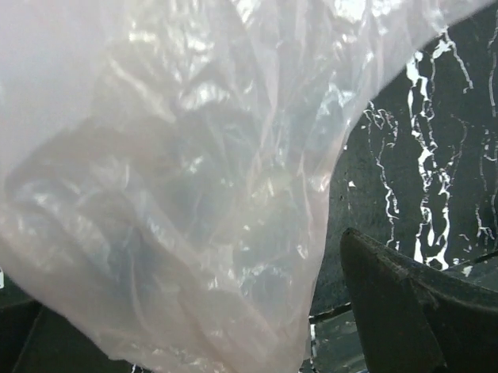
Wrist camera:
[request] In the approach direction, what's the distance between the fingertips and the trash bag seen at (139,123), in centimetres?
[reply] around 7.6 centimetres
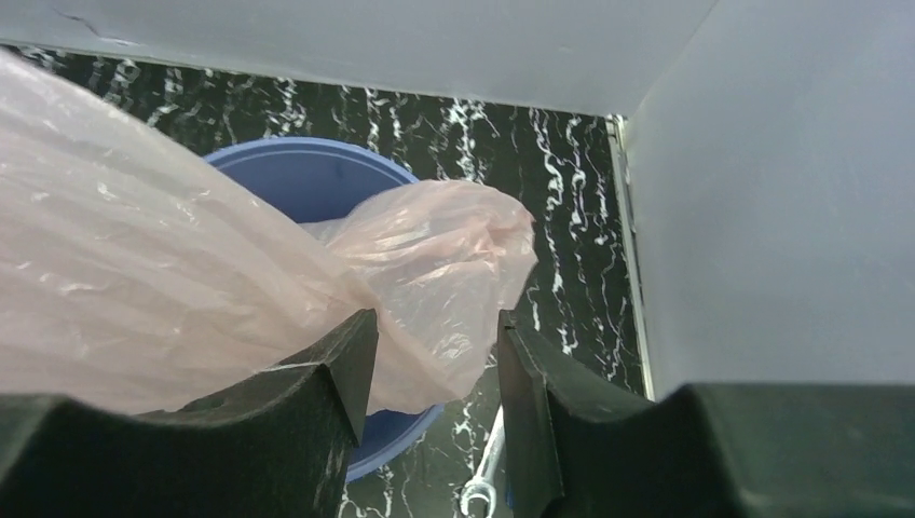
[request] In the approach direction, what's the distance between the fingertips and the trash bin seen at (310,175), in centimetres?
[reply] around 21.5 centimetres
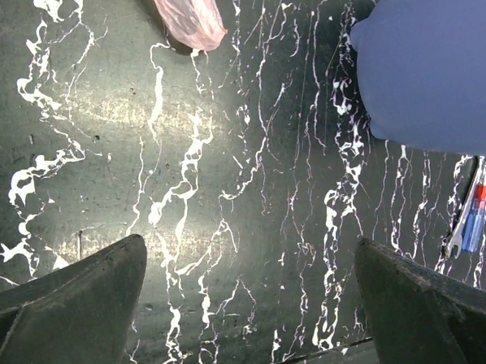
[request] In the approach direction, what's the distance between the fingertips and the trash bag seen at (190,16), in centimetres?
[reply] around 22.5 centimetres
